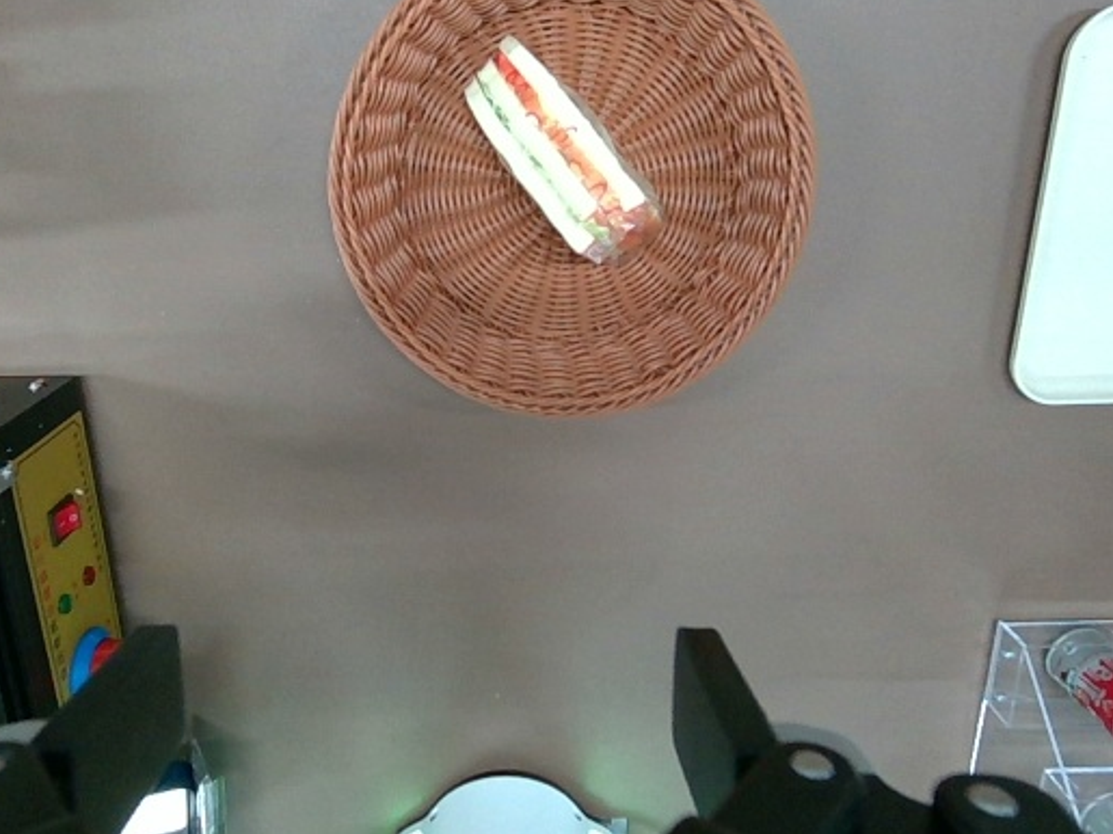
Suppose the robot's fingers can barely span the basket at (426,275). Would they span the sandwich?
yes
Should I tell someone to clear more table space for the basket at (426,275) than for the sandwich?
yes
